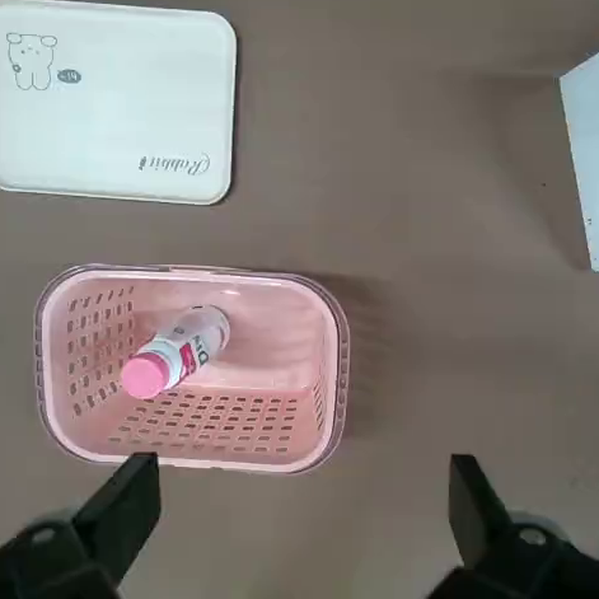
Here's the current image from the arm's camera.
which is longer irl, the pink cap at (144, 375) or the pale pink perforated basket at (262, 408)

The pale pink perforated basket

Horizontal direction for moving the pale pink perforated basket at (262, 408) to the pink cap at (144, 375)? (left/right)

Left

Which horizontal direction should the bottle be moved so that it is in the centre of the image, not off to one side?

Right

